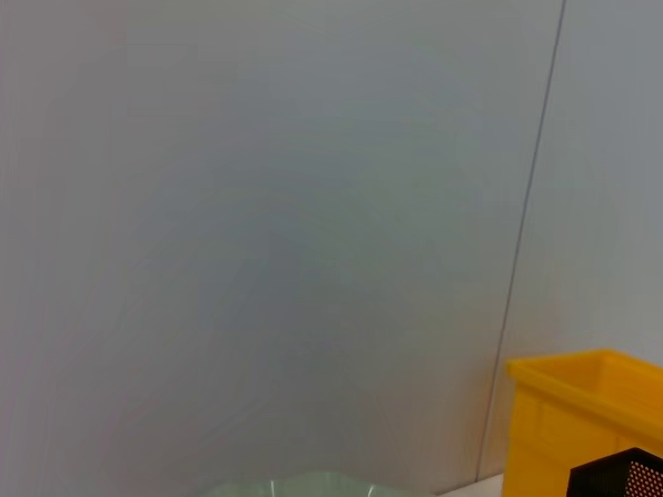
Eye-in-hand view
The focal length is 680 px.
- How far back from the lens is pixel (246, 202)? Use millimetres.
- 371 mm.
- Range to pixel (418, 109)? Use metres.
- 0.437 m.
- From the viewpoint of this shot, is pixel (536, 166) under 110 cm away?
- Yes.
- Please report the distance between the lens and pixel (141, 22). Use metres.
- 0.313 m.
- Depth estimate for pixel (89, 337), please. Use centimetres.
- 33.2 cm.
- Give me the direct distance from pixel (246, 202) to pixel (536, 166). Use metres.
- 0.270 m.
